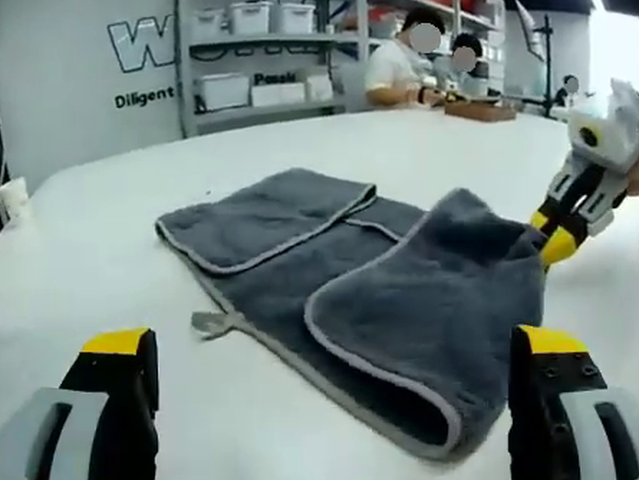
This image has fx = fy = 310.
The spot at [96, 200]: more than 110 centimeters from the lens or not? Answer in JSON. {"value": false}
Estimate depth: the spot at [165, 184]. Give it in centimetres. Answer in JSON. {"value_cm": 54}
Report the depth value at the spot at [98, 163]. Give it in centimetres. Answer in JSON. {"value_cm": 76}
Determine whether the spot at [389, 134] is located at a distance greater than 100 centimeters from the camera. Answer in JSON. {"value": false}
